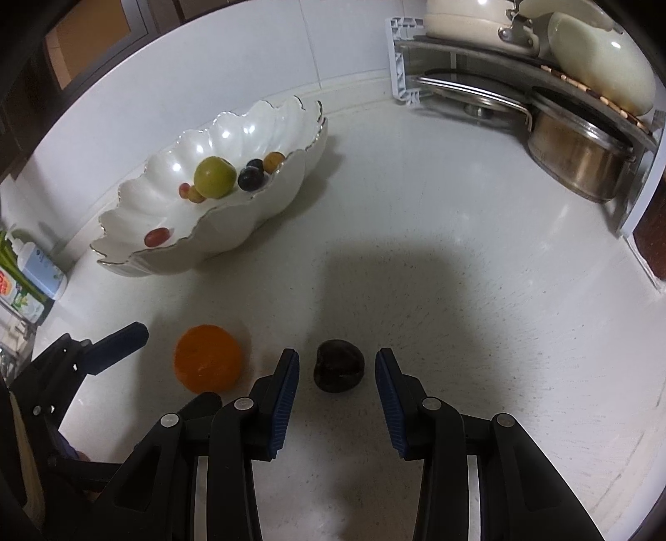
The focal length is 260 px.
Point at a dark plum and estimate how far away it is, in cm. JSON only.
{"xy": [339, 365], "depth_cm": 12.4}
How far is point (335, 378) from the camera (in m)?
0.12
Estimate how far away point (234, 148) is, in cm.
29.6
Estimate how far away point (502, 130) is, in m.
0.28
